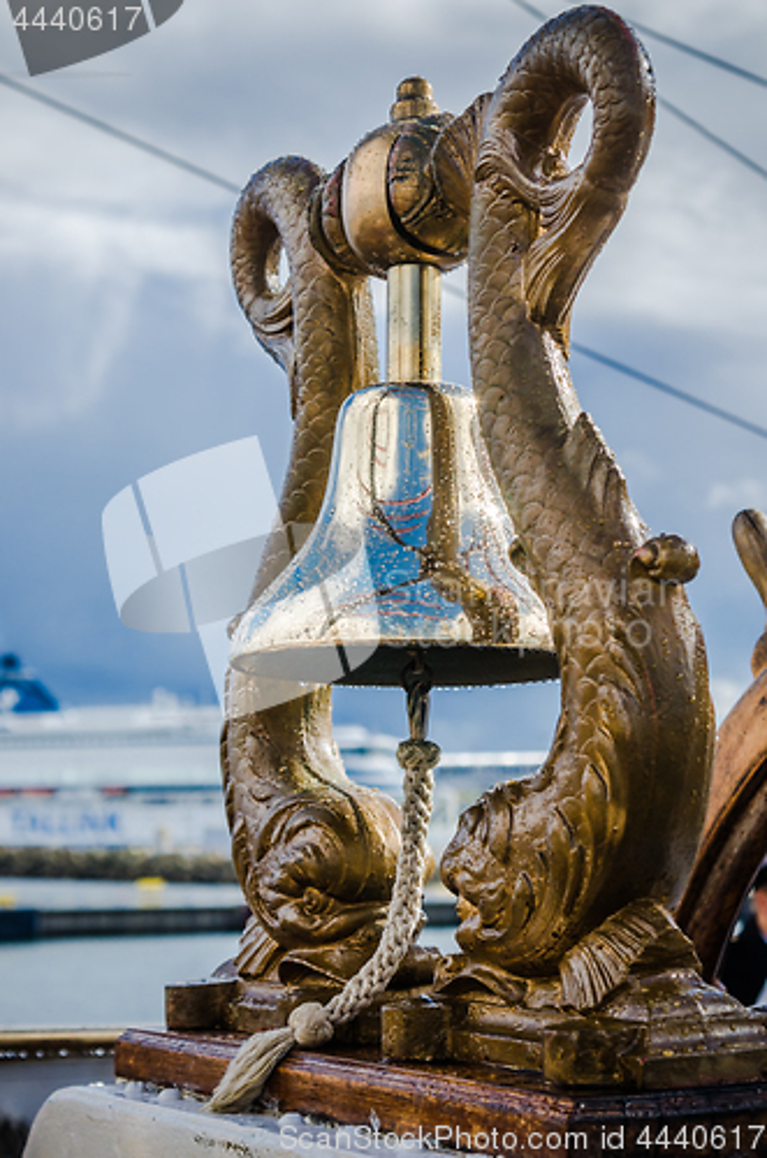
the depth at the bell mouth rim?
1.58 meters
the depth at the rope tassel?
1.41 meters
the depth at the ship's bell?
1.50 meters
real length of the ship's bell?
0.46 meters
